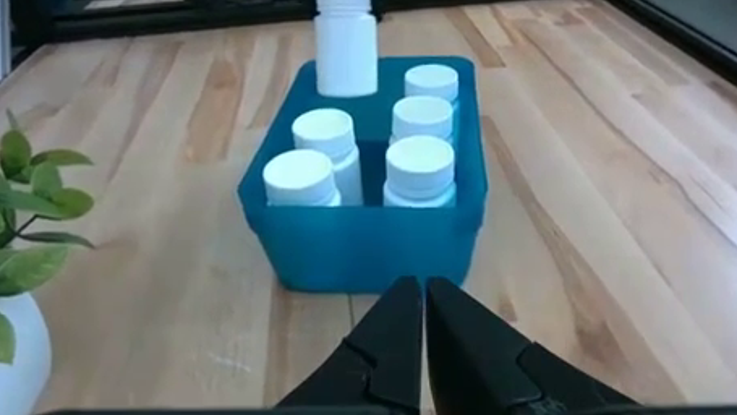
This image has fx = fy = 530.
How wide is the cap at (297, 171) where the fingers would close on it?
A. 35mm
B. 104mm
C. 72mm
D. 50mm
A
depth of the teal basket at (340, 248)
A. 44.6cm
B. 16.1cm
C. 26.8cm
C
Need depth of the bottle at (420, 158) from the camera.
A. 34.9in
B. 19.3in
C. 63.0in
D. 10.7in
D
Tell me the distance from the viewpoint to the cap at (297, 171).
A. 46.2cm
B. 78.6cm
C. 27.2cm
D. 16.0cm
C
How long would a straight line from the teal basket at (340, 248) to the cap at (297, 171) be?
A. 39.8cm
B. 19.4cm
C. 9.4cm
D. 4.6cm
D
